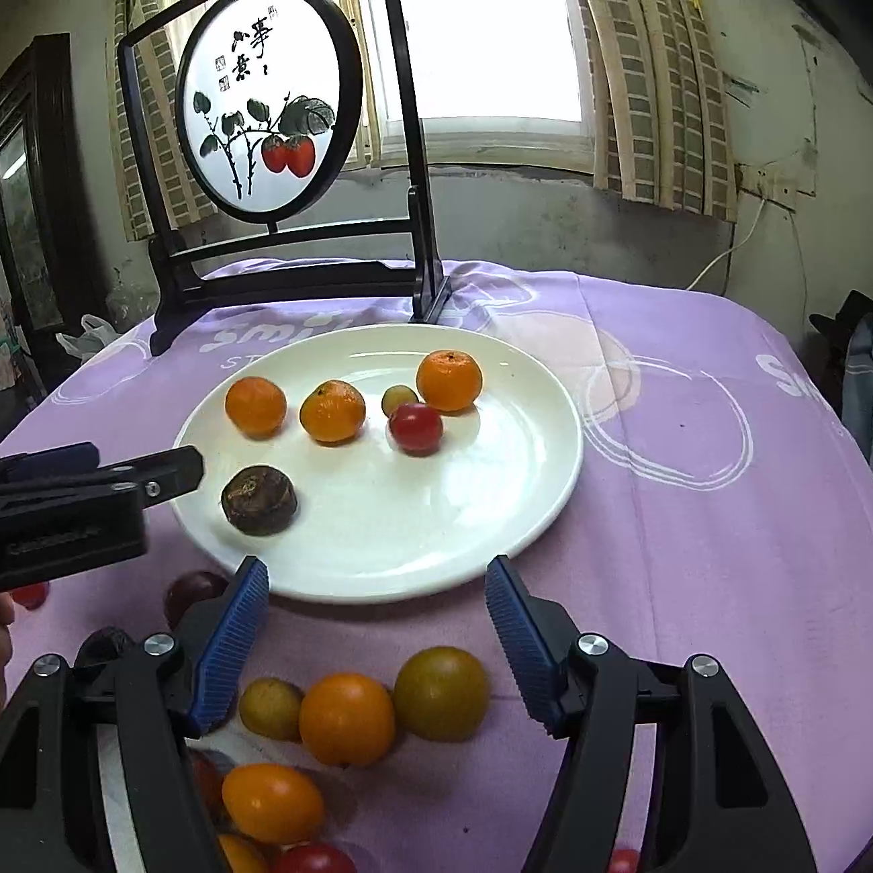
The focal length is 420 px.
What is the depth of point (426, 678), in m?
0.13
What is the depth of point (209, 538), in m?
0.20
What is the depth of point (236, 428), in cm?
29.1
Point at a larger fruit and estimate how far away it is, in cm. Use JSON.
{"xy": [348, 714], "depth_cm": 12.5}
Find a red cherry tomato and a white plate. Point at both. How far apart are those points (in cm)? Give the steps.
Red cherry tomato: at (415, 422), depth ≈ 23.6 cm
White plate: at (385, 522), depth ≈ 22.1 cm
Offset in the image plane ≈ 5.8 cm
Depth offset = 23.6 − 22.1 = 1.5 cm
Total distance = √(offset in the image plane² + depth offset²) = √(5.8² + 1.5²) = 6.0 cm
